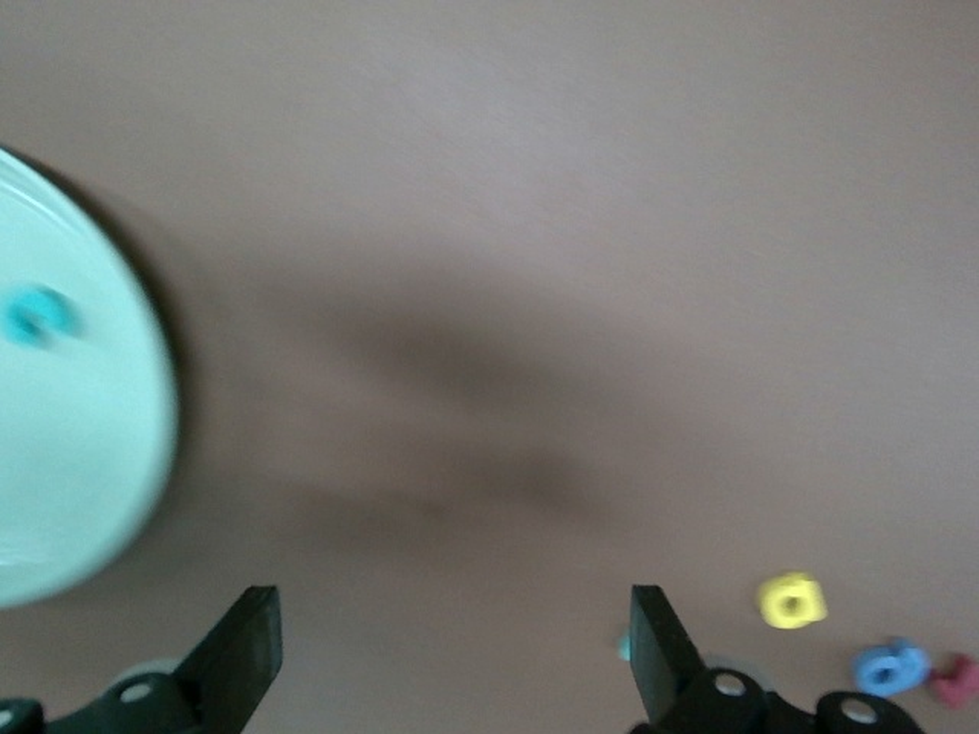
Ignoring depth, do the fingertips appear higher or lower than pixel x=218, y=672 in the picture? Higher.
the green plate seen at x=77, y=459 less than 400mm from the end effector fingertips Yes.
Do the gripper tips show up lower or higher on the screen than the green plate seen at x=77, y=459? Lower.
